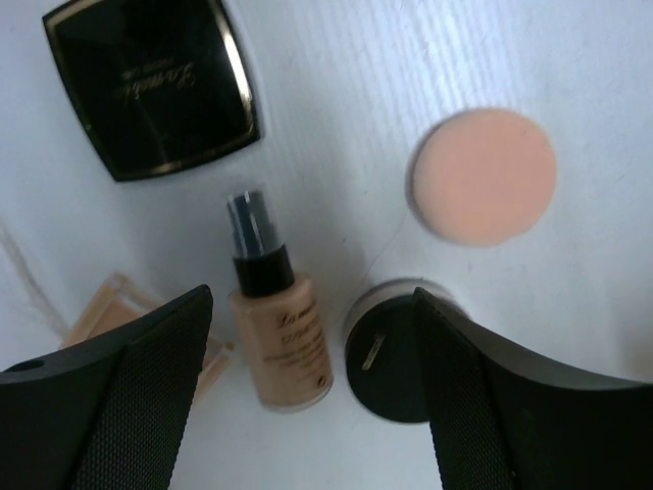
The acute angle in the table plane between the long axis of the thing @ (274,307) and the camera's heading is 12°.
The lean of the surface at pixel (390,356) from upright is 86°.
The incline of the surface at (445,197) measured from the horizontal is 4°.
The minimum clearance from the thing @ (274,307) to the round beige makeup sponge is 5.4cm.
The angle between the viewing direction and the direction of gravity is 17°.
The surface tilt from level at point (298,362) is 25°.
